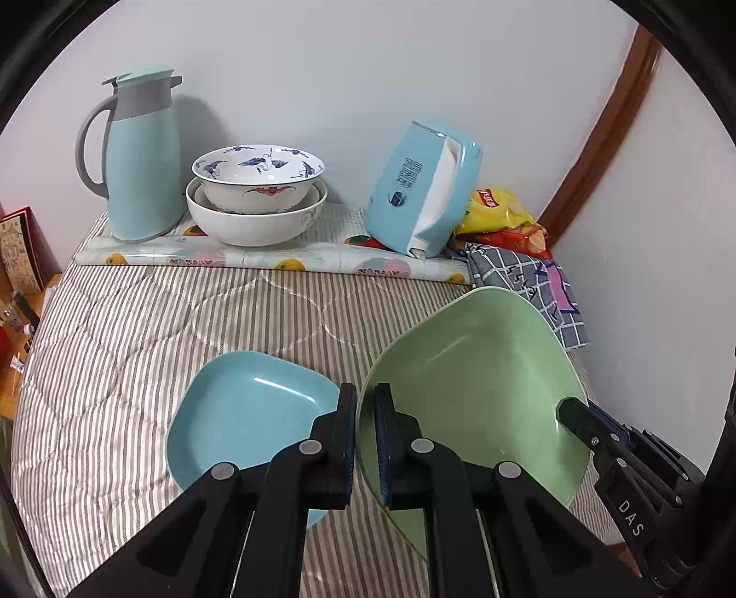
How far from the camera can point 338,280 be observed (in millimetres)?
366

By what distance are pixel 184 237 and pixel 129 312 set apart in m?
0.134

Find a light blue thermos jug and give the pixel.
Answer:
[138,161]

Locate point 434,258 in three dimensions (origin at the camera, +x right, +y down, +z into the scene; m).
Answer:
(0.111, -0.096, 0.426)

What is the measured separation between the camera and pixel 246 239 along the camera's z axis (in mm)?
303

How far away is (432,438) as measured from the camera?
0.137 metres

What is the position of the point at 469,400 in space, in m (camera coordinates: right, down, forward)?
(0.061, 0.046, 0.149)

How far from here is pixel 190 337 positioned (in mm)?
258

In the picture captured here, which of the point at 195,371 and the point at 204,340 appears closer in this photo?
the point at 195,371

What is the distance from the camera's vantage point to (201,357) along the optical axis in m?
0.250

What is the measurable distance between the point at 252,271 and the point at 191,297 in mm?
85

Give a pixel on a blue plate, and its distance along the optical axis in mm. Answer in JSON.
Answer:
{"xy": [249, 413], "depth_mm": 224}

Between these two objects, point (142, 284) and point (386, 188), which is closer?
point (142, 284)

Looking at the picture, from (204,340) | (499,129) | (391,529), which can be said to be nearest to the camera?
(391,529)

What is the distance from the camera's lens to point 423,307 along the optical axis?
38.4cm

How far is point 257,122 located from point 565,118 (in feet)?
2.046

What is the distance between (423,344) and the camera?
0.141 m

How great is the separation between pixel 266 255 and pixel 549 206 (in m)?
0.687

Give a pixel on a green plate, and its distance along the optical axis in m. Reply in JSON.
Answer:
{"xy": [473, 395], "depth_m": 0.151}

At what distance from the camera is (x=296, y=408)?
0.233 metres
